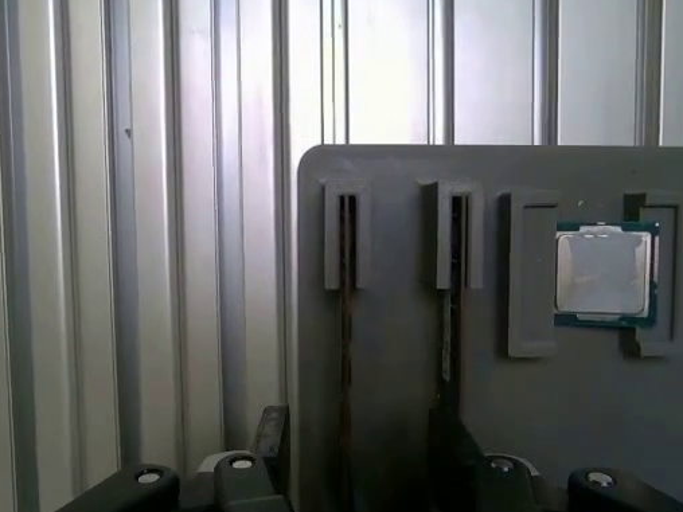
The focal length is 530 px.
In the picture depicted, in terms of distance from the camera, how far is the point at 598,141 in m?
0.199

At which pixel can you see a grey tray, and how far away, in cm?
[395, 320], 19.2 cm

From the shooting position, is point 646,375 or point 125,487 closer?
point 125,487

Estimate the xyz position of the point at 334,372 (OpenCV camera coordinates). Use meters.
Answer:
(-0.003, 0.042, 0.192)

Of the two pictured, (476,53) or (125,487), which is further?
(476,53)

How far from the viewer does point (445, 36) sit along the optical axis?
0.639ft

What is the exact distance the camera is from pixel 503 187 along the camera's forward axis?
0.627 ft

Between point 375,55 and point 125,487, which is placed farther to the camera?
point 375,55

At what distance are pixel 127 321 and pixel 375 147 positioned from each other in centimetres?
11.1

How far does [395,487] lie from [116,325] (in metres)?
0.119

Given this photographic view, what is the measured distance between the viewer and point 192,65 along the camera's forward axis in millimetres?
190

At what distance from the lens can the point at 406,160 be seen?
0.190 metres

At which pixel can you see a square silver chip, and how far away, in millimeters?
(604,273), 187 millimeters

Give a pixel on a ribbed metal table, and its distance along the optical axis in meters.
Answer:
(94, 199), 0.190 meters

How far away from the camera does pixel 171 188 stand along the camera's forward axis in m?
0.191

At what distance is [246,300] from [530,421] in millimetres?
114

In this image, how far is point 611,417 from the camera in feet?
0.654

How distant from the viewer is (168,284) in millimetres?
193

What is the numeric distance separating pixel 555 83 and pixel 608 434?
0.432 feet

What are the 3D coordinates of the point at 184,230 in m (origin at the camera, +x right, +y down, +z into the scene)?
(-0.057, -0.009, 0.193)

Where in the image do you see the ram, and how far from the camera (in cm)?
(347, 348), 18.5 cm
